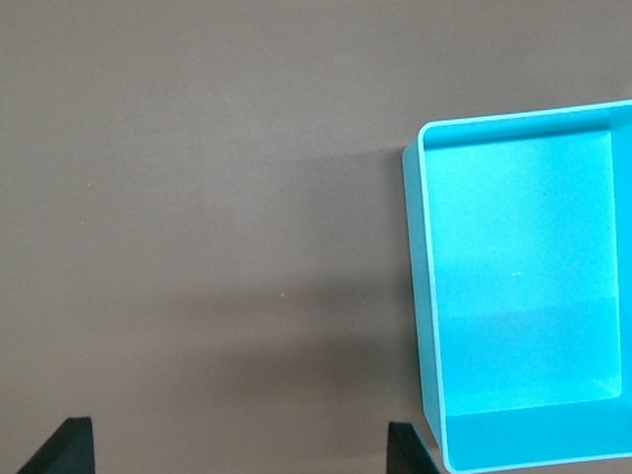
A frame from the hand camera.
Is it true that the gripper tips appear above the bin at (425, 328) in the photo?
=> no
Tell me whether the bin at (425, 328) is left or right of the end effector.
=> right
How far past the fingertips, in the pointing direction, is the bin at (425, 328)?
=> 32.1 centimetres
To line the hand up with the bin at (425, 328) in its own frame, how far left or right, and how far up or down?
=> right: 15.8 centimetres, then down: 5.3 centimetres
